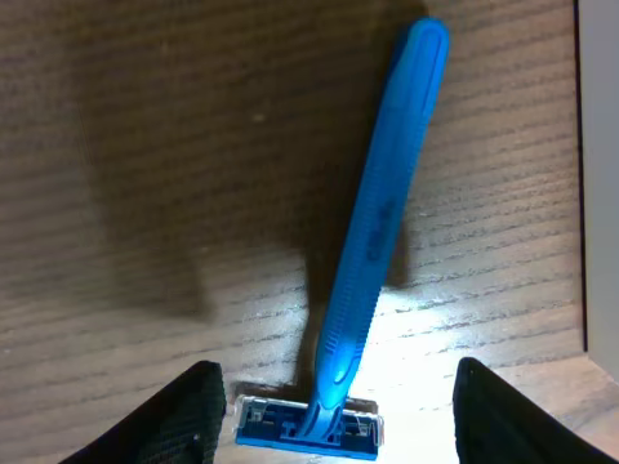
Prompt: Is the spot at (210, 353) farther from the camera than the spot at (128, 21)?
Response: yes

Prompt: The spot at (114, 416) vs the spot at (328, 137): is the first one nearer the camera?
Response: no

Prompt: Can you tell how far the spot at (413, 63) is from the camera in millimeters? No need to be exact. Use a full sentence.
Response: Along the camera's viewing axis, the spot at (413, 63) is 87 mm out.

